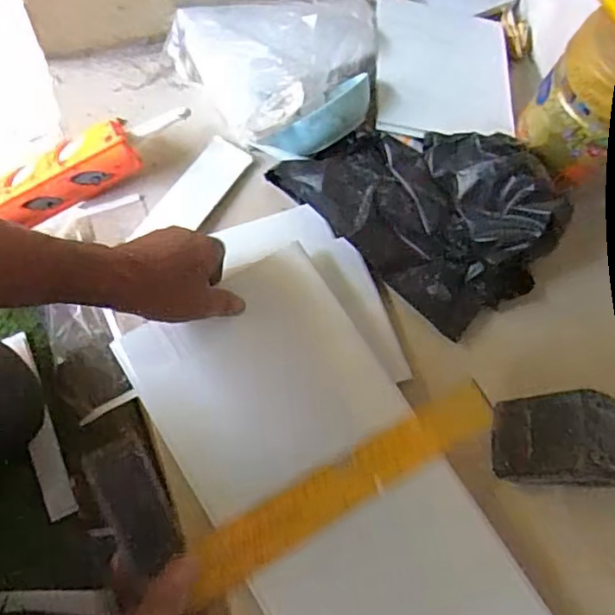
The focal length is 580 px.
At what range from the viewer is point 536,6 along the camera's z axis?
0.805m

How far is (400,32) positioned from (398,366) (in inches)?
17.69

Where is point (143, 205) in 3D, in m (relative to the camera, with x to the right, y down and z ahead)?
(-0.178, -0.111, 0.635)

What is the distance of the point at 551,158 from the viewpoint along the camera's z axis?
67.3cm

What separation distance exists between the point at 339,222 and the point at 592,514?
0.402 m

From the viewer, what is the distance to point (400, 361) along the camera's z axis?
1.995 ft

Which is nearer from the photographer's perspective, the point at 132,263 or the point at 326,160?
the point at 132,263

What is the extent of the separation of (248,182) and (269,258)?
4.97 inches

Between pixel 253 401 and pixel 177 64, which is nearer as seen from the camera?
pixel 253 401

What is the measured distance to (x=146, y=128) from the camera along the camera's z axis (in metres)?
0.609

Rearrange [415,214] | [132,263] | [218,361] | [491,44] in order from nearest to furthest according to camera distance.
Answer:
[132,263], [218,361], [415,214], [491,44]

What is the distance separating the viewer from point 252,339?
58.6 centimetres

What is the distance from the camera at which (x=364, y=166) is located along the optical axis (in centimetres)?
64.6

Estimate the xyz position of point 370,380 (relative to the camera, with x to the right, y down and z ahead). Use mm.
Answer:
(65, 75, 598)

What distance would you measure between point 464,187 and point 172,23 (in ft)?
1.289

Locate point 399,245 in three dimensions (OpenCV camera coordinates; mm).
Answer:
(102, -68, 648)

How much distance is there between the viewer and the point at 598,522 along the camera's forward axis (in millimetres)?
603

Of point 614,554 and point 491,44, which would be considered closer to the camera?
point 614,554

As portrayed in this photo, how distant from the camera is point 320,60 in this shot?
0.662 metres

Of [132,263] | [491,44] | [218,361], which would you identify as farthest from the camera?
[491,44]

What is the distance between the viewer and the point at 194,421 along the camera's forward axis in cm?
57.2

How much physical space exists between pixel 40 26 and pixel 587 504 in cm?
78.8

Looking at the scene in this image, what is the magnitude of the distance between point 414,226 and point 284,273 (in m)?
0.159
